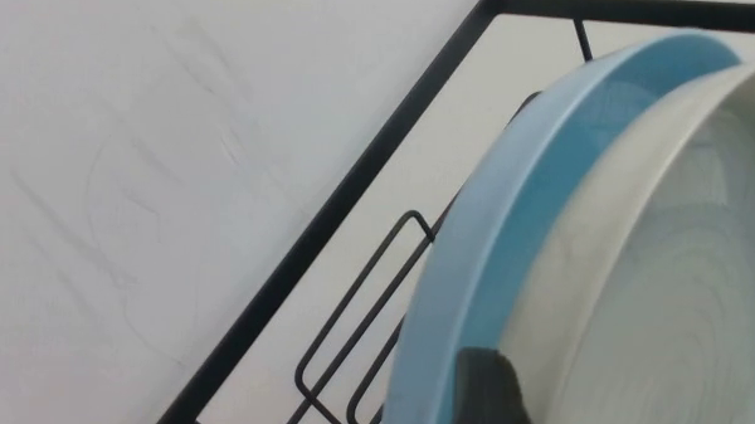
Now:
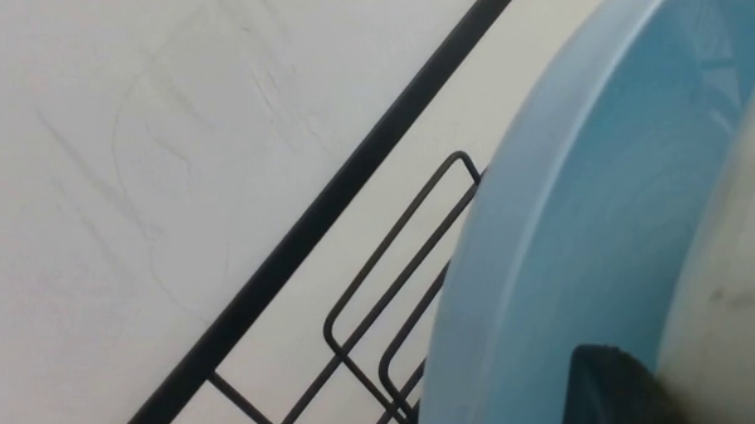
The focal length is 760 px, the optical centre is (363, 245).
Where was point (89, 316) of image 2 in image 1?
[67, 366]
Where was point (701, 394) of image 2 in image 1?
on the gripper
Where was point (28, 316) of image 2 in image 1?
[8, 369]
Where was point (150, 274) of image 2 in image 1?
[124, 323]
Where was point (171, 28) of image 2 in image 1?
[139, 91]
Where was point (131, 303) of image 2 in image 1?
[106, 351]
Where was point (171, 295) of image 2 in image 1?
[145, 341]
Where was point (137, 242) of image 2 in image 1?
[111, 292]
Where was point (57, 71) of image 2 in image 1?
[32, 137]
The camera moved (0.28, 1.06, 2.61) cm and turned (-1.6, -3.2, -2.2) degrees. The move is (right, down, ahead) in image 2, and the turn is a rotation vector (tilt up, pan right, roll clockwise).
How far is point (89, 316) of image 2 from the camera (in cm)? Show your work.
In image 1: (67, 366)
Lens distortion: small
Corrected for the turn = (67, 366) rotated by (1.6, 3.2, 2.2) degrees = (112, 332)
Parallax in x = 112 - 89 = 23 px
Pixels from centre = 112 - 363 = -251 px
Depth = (focal length · move right - pixels from centre · move ahead) / parallax = (760 · 0.28 - (-251) · 2.61) / 23 = (212.8 - (-655.11)) / 23 = 867.91 / 23 = 37.7 cm
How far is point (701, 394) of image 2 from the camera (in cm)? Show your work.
In image 1: it moves with the camera, so can't triangulate
Depth by eye ≈ 10.2 cm
